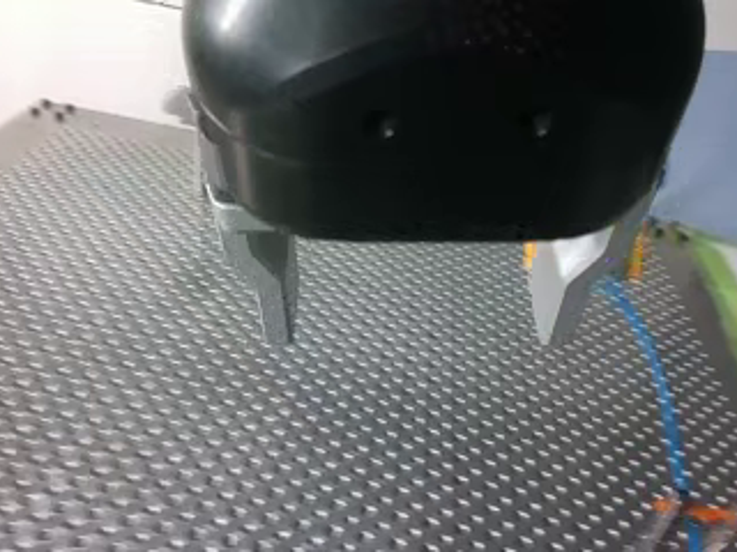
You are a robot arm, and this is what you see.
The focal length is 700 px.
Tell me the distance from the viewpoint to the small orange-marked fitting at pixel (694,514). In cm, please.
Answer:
26.9 cm.
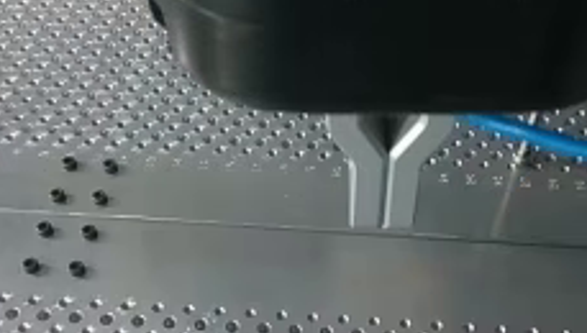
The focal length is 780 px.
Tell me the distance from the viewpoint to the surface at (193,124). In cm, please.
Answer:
61.3 cm.
